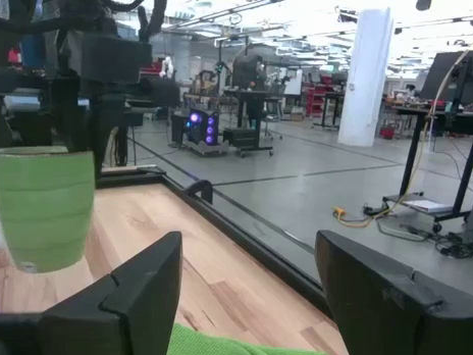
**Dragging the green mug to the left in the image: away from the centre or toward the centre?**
away from the centre

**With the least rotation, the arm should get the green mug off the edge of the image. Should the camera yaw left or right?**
right

